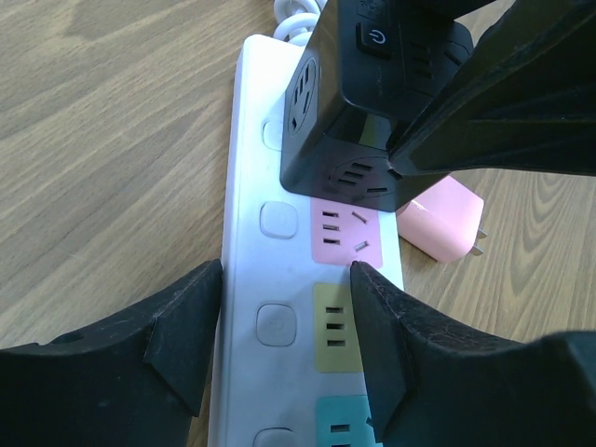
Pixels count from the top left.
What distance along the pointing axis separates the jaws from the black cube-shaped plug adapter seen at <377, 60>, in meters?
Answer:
Around 0.032 m
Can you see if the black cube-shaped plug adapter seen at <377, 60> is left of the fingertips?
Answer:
No
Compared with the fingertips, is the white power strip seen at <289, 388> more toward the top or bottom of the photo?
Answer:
Bottom
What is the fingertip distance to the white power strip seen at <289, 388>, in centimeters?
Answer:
Around 4.6 cm
